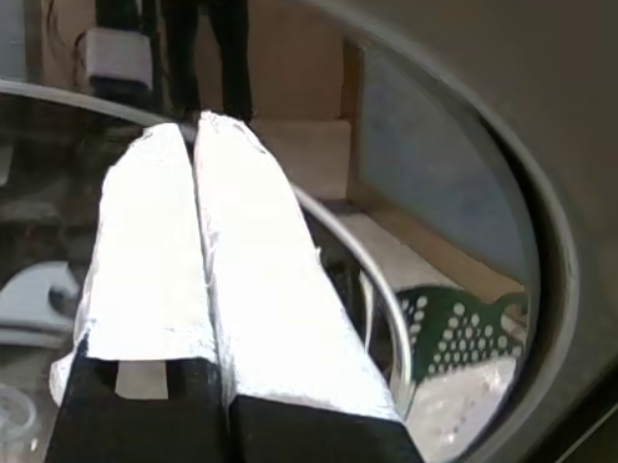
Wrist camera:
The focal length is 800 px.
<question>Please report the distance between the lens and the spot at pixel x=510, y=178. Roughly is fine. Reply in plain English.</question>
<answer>The z-distance from the camera to the spot at pixel x=510, y=178 is 0.30 meters.</answer>
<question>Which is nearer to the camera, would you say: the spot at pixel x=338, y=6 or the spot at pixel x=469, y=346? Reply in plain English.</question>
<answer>Between the spot at pixel x=338, y=6 and the spot at pixel x=469, y=346, the one closer to the camera is the spot at pixel x=338, y=6.</answer>
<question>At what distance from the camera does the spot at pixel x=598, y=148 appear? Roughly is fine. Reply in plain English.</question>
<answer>The spot at pixel x=598, y=148 appears at a camera distance of 0.29 meters.</answer>
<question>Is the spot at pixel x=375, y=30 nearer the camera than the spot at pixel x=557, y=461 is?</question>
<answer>yes</answer>
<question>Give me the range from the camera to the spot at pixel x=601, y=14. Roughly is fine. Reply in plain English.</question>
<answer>The range from the camera to the spot at pixel x=601, y=14 is 0.25 meters.</answer>
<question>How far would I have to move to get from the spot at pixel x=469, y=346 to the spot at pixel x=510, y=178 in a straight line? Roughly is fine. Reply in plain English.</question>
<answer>The spot at pixel x=469, y=346 and the spot at pixel x=510, y=178 sit about 0.10 meters from each other.</answer>
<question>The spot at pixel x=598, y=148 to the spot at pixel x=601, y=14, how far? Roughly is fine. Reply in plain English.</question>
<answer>Taking depth into account, the spot at pixel x=598, y=148 and the spot at pixel x=601, y=14 are 0.05 meters apart.</answer>
